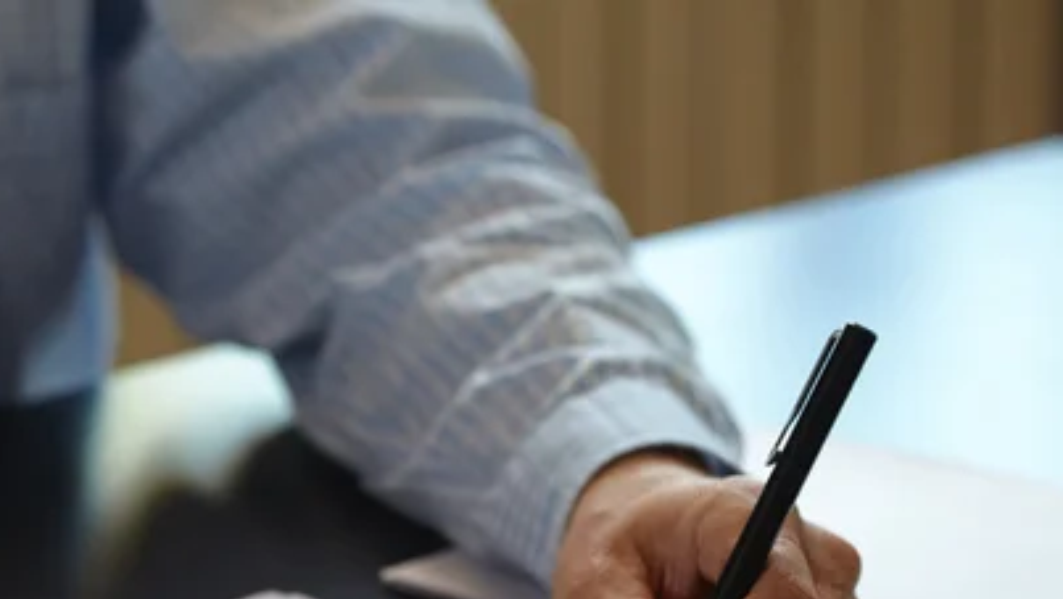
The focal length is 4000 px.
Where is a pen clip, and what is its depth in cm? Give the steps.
Position in the image: (805, 397)
Edges: (768, 465), (840, 331)
Span in pixels = √((840 - 768)² + (465 - 331)²) = 152 px
True span ≈ 3.8 cm
Distance from the camera = focal length · true span / span in pixels = 4000 · 3.8 / 152 = 100.0 cm
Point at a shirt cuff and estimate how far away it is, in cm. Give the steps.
Position in the image: (581, 457)
Edges: (481, 539), (689, 399)
Span in pixels = √((689 - 481)² + (539 - 399)²) = 251 px
True span ≈ 7.1 cm
Distance from the camera = focal length · true span / span in pixels = 4000 · 7.1 / 251 = 113.1 cm
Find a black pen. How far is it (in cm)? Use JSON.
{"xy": [766, 518], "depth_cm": 99.1}
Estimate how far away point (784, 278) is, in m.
1.444
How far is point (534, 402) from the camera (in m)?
1.176
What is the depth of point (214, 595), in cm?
110.4
